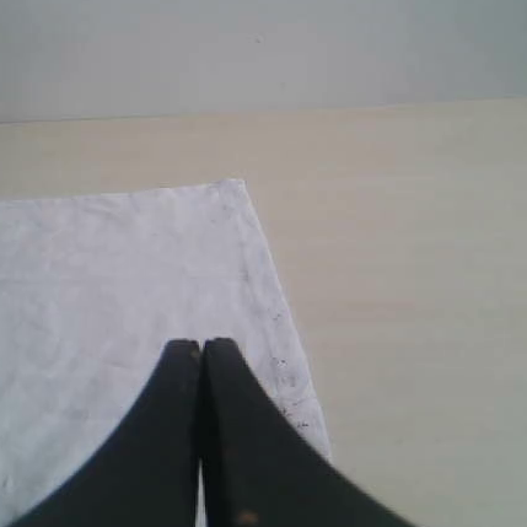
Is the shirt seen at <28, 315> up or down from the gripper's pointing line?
down
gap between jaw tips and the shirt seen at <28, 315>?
30.7 centimetres
